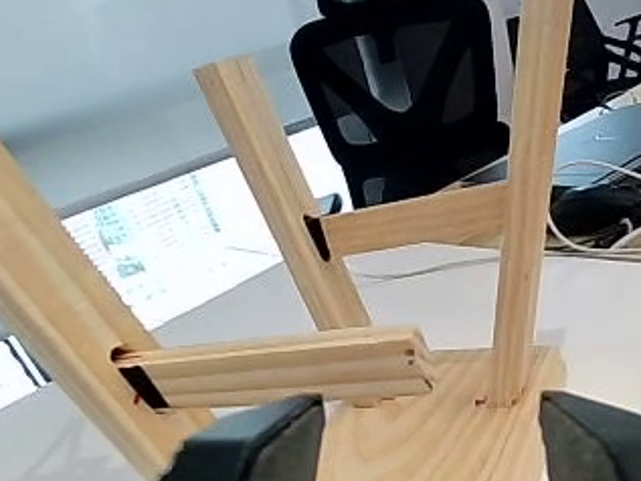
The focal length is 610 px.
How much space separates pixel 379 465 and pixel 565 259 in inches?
12.29

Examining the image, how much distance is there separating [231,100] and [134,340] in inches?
5.66

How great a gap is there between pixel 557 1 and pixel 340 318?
0.637 feet

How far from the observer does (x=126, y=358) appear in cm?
24.6

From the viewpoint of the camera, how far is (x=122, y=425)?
241 millimetres

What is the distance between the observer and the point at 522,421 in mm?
310

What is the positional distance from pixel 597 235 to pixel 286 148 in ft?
1.16

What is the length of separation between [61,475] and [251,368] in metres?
0.33

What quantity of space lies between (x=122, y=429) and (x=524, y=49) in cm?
22.6

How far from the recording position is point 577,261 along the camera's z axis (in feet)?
1.73

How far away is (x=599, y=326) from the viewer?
16.45 inches

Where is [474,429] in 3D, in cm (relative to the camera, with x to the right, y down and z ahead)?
(8.3, 10.2, 31.8)

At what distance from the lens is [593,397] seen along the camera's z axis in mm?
345

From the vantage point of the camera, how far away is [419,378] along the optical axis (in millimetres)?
193

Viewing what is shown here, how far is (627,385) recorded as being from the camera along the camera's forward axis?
0.34m

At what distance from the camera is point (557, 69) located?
271 millimetres

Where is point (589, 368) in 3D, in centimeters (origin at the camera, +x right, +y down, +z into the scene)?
(17.5, 8.1, 37.4)

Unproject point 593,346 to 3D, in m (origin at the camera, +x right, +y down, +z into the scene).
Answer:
(0.187, 0.070, 0.396)
